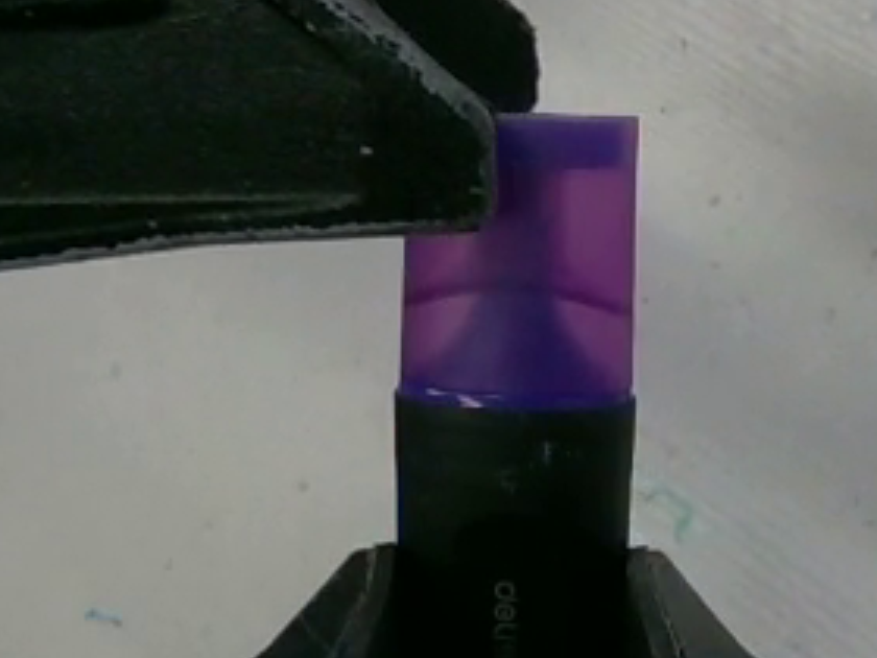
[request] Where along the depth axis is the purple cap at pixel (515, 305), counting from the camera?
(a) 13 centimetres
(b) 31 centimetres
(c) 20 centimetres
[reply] (a) 13 centimetres
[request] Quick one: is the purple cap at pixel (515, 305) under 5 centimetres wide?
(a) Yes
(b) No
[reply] (a) Yes
